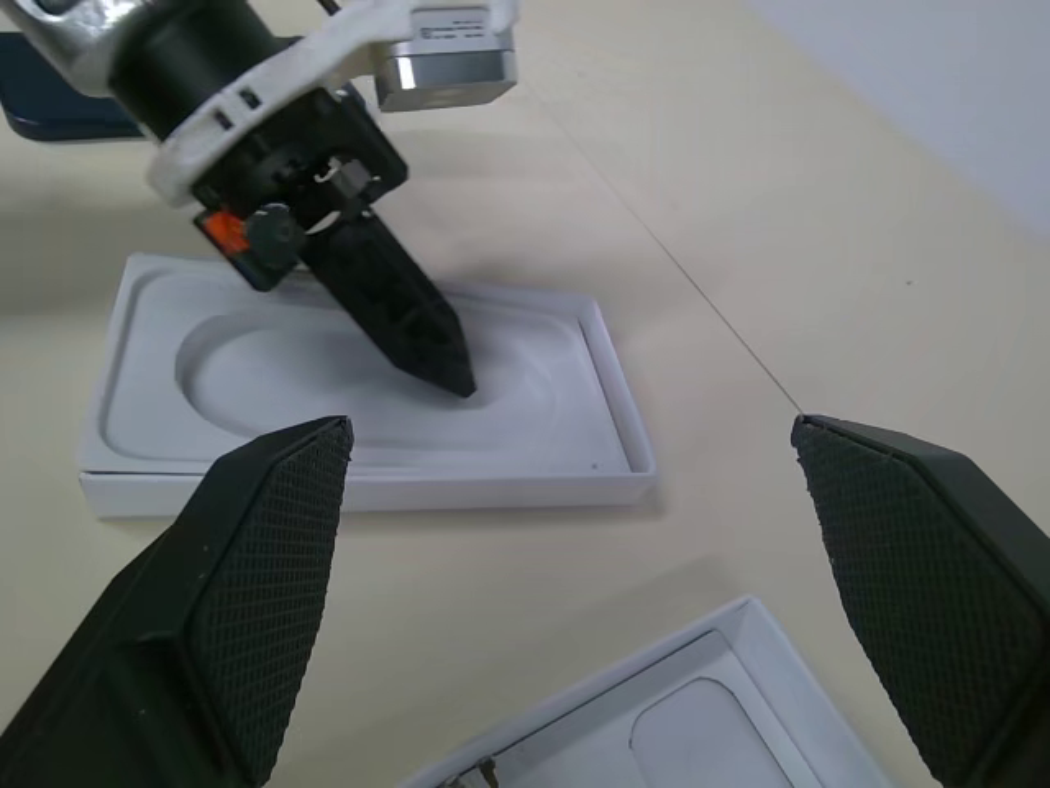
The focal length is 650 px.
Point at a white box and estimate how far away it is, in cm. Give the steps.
Location: (217, 361)
Opposite edges: (99, 387), (627, 387)
Apparent size = 627 - 99 = 528 px
Physical size ≈ 18.4 cm
Distance from the camera = focal length × physical size / apparent size = 650 × 18.4 / 528 = 22.7 cm
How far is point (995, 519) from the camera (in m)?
0.066
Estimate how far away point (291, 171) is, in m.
0.184
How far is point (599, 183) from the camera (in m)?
0.385
